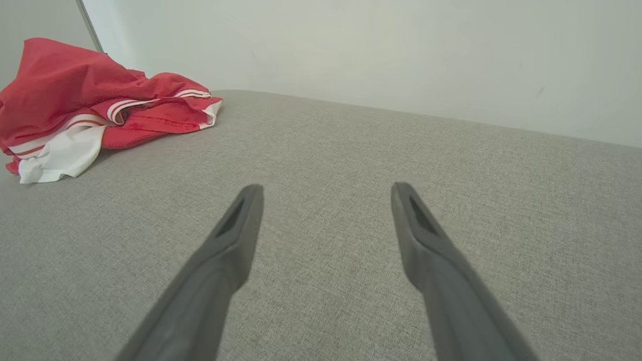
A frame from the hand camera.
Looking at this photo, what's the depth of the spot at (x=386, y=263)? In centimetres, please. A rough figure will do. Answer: 20 centimetres
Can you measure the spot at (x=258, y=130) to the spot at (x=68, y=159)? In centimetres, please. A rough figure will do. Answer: 22 centimetres
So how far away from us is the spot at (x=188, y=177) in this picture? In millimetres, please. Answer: 323 millimetres
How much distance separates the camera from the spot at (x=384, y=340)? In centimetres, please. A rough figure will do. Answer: 16 centimetres
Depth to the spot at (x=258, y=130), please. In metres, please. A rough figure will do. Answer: 0.40 metres
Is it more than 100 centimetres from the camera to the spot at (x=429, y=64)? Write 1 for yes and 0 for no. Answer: 0
